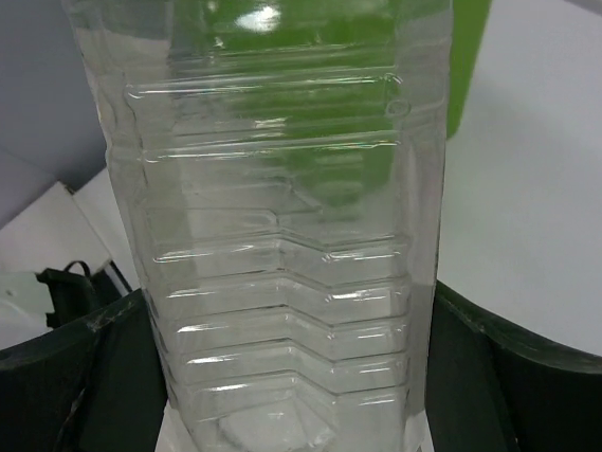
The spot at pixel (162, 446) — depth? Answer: ~17.8 inches.
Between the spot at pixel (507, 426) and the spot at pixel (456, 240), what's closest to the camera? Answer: The spot at pixel (507, 426).
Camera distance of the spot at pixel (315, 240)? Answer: ~4.6 inches.
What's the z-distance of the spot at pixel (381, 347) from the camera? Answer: ~4.8 inches.
